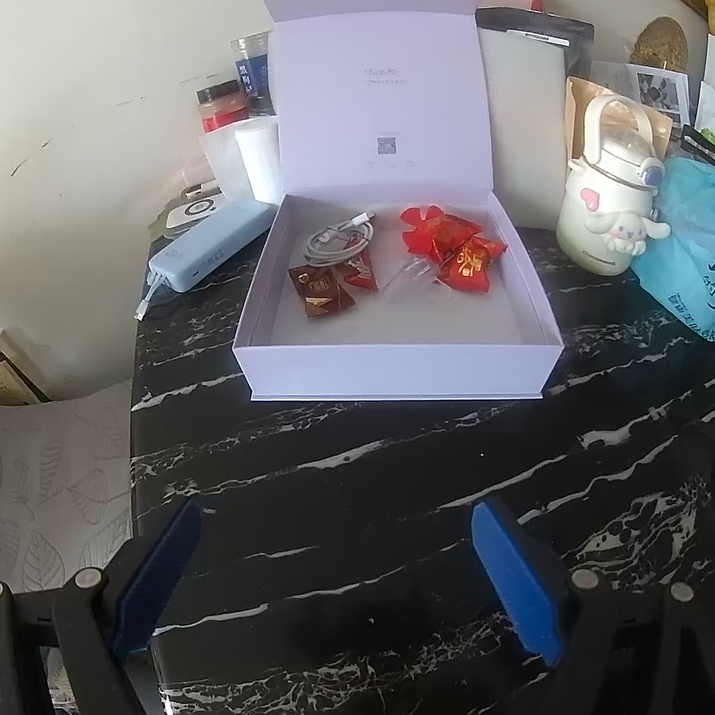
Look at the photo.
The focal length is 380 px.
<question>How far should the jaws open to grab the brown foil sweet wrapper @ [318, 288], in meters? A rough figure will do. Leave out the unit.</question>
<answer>0.04</answer>
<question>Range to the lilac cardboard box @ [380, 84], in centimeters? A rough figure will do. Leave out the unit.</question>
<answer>30</answer>
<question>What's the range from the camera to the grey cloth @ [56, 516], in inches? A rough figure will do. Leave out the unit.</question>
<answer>21</answer>
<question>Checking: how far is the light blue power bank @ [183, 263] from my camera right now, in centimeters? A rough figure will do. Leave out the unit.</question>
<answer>37</answer>
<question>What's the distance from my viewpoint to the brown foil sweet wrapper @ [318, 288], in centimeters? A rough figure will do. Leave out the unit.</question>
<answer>33</answer>
